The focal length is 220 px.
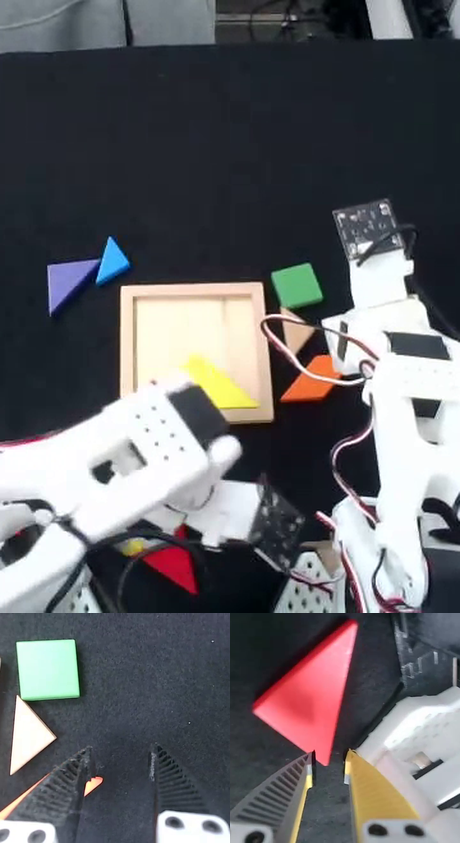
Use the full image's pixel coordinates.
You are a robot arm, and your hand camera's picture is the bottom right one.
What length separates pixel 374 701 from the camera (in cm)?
15.3

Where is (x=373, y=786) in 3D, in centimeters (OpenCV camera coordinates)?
(1.3, 2.7, 10.1)

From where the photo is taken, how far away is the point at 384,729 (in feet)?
0.527

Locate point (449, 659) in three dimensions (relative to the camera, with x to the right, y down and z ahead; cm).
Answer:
(6.9, -4.6, 15.2)

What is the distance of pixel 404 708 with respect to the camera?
15.4 centimetres

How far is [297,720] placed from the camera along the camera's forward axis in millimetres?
129

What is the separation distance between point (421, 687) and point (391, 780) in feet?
0.224

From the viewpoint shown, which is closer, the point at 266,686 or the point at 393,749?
the point at 266,686

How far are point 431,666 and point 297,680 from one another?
0.090m

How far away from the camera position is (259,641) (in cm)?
10.4

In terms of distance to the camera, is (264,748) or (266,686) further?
(264,748)

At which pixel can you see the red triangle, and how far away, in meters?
(307,709), 0.127 meters

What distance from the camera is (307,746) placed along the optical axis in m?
0.143

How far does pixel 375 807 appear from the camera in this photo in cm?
8.9

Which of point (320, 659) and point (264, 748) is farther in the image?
point (264, 748)

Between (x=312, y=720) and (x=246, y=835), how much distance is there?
0.077 meters

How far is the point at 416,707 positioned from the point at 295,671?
84mm

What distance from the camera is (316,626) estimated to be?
0.110 metres
